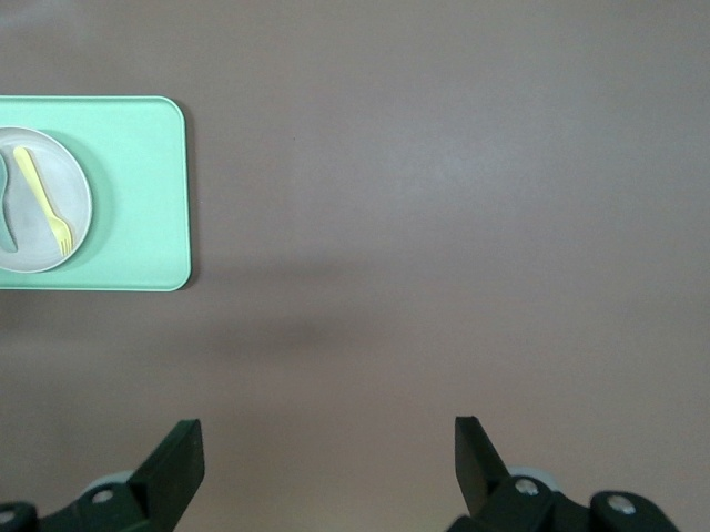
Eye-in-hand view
Give me the range from the camera to the spot at (392, 202). I need it in inches. Tell me briefly.
The spot at (392, 202) sits about 23.2 inches away.
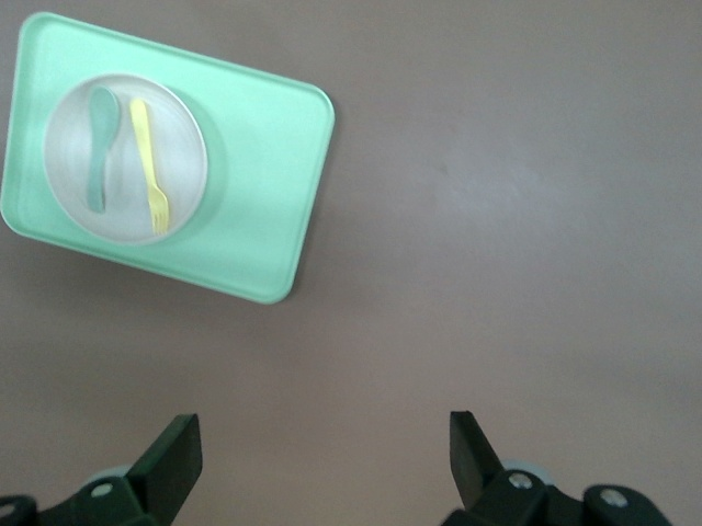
Give me the range from the camera to the spot at (603, 385). I need it in inches. Tell me briefly.
The spot at (603, 385) sits about 21.2 inches away.
